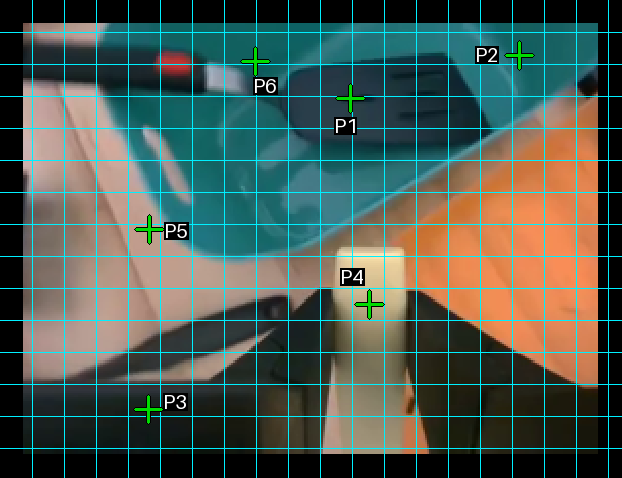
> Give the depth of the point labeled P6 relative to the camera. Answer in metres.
~0.316 m
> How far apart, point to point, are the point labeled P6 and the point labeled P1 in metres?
~0.086 m
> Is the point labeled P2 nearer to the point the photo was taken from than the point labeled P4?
No
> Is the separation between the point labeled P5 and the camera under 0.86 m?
Yes
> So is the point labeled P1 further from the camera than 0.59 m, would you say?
No
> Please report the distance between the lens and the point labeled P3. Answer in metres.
~0.034 m
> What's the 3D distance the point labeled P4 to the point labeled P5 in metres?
~0.300 m
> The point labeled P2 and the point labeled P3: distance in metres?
~0.331 m
